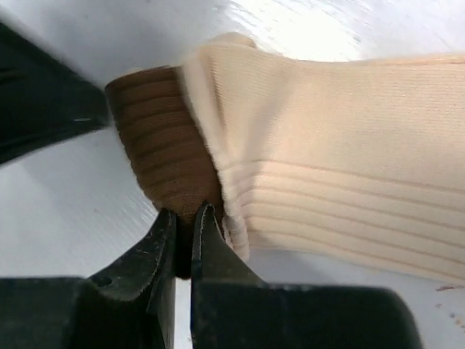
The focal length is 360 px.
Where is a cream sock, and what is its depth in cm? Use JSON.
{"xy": [355, 162], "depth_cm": 13.4}
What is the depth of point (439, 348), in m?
0.138
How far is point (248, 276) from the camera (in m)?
0.079
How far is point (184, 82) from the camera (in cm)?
13.9
